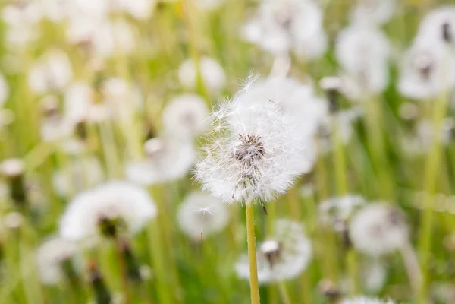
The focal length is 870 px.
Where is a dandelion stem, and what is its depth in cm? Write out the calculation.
Position in the image: (429, 190)
Opposite edges: (420, 301), (441, 94)
Span in the image = sqrt((441 - 420)^2 + (301 - 94)^2) = 208 px
True span: about 16.0 cm
Distance = focal length * true span / span in the image = 870 * 16.0 / 208 = 66.9 cm
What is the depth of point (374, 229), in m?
0.738
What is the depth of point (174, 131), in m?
0.826
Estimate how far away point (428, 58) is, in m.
0.734
